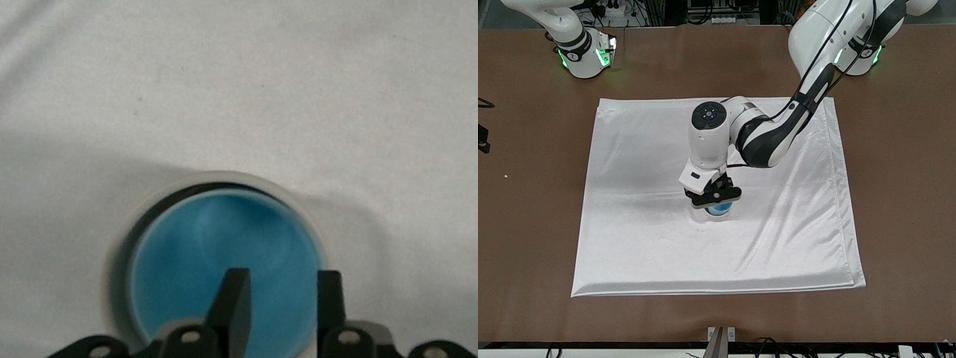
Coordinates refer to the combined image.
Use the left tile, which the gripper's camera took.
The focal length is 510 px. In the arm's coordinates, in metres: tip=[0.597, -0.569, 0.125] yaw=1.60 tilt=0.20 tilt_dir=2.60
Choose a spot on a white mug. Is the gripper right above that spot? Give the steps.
White mug: at (118, 263)
Spot straight below the gripper: (279, 286)
Gap right in the picture ≈ -0.063 m
Gap up in the picture ≈ 0.011 m
Picture right, in the arm's axes = (cos(yaw), sin(yaw)) = (cos(1.60), sin(1.60)) = (-0.029, 1.000)
Picture up, in the arm's axes = (-sin(yaw), cos(yaw)) = (-1.000, -0.029)
Move = gap right × picture right + gap up × picture up = -0.063 × (-0.029, 1.000) + 0.011 × (-1.000, -0.029) = (-0.009, -0.063) m
Target = tip + move = (0.597, -0.569) + (-0.009, -0.063) = (0.588, -0.632) m
Distance to move = √((-0.009)² + (-0.063)²) = 0.064 m
Lined up (within 0.02 m)? 0.064 ≥ 0.02, so no
